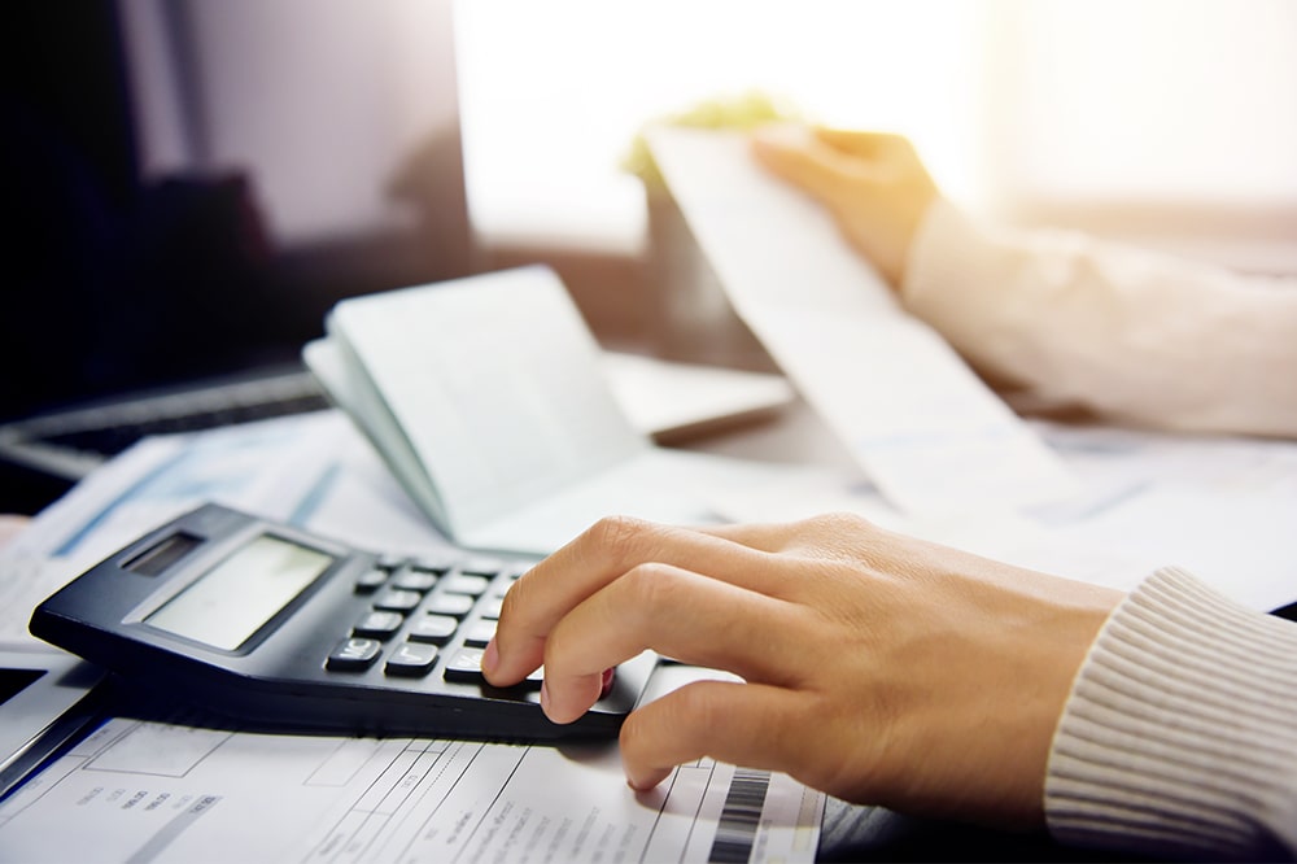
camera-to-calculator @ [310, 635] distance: 360mm
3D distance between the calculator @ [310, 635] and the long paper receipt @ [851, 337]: 270mm
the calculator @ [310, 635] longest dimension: 162mm
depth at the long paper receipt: 544mm
